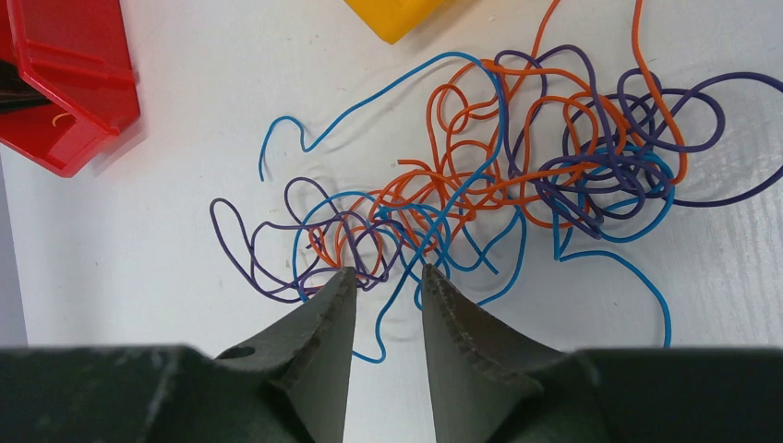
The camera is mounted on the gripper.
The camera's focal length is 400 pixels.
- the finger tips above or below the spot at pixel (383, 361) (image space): above
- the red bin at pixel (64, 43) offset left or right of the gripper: 0.253 meters left
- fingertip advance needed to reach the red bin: 0.222 meters
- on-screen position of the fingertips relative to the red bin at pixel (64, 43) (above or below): below
